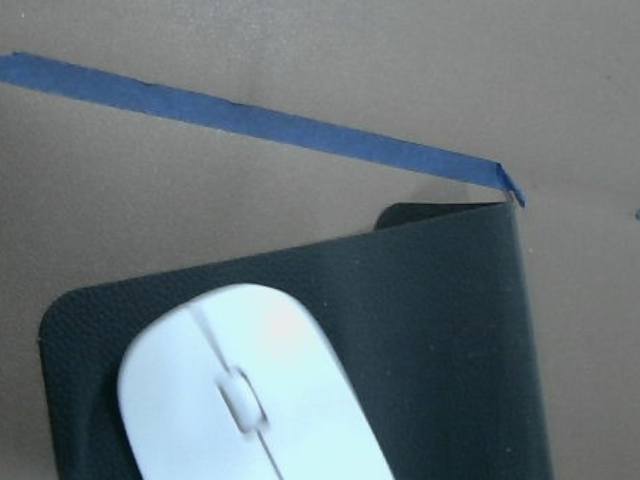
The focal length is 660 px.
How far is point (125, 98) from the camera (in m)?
0.192
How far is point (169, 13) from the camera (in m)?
0.203
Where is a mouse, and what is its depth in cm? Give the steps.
Position in the image: (239, 403)
Edges: (117, 389), (352, 389)
Size in pixels = 352 - 117 = 235 px
Physical size ~ 6.4 cm
Depth = focal length * physical size / size in pixels = 660 * 6.4 / 235 = 18.0 cm
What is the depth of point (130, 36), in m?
0.196
